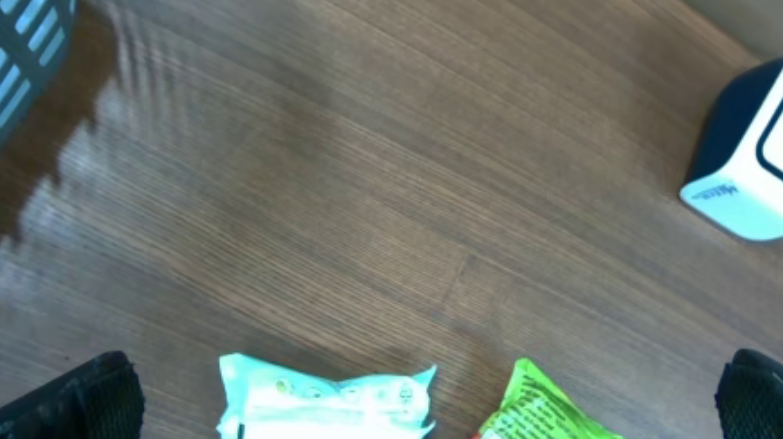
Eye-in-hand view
Q1. Along the tool's pointing axis, how far past the tip is the packet at (x=321, y=436)?
[A] 5.8 inches
[B] 3.3 inches
[C] 10.1 inches
A1. [A]

Q2. how much left or right till im lined up with the packet at (x=321, y=436)
[A] right 2.4 inches
[B] left 2.4 inches
A2. [B]

Q3. Looking at this wrist-camera photo, should the end effector go up or down to be pointed right at the packet at (x=321, y=436)?
[A] up
[B] down
A3. [B]

